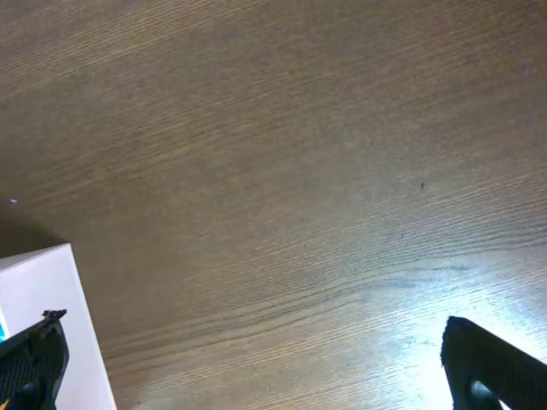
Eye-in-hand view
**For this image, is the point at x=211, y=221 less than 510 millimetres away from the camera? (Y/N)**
Y

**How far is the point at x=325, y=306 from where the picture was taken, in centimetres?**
33.7 centimetres

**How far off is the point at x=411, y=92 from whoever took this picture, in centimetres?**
32.2 centimetres

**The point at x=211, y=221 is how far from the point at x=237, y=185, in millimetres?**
40 millimetres

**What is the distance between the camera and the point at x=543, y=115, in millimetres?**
329 millimetres

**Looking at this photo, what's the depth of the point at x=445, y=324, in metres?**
0.343 metres

